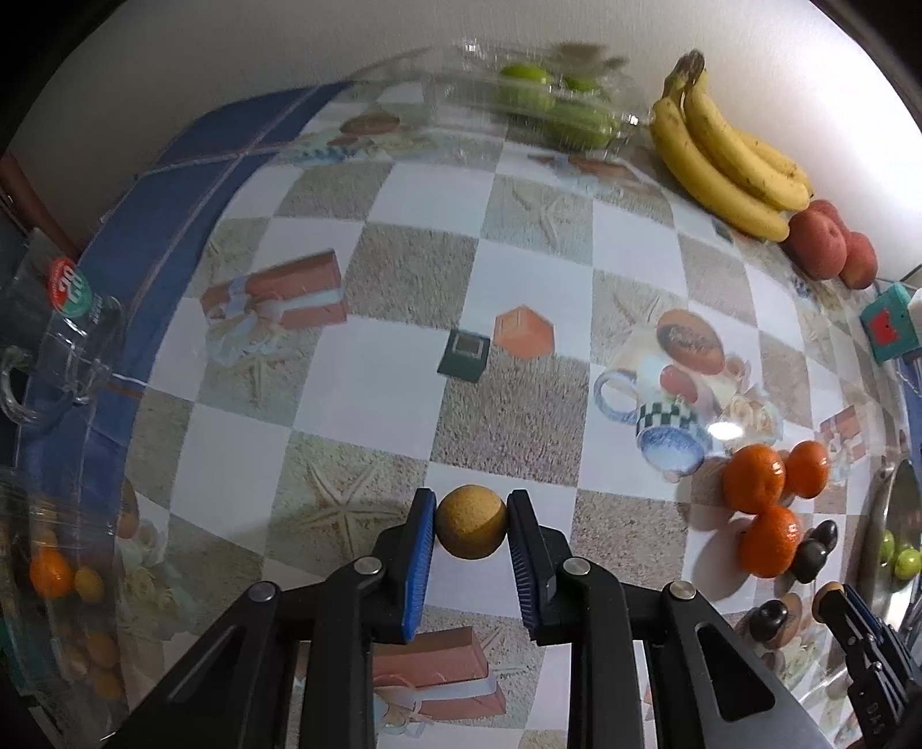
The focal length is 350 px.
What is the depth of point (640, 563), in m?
0.14
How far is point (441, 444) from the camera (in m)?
0.15
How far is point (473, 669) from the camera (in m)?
0.12
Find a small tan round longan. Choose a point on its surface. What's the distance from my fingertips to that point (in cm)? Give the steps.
Where the fingertips would meet: pixel (466, 498), depth ≈ 13.1 cm
Small tan round longan: pixel (470, 529), depth ≈ 9.9 cm
Forward = object depth - fingertip depth = 9.9 - 13.1 = -3.2 cm
Right of the fingertips ≈ 0.1 cm
Down from the fingertips ≈ 0.2 cm
Distance = √(forward² + right² + down²) = √((-3.2)² + 0.1² + 0.2²) = 3.2 cm
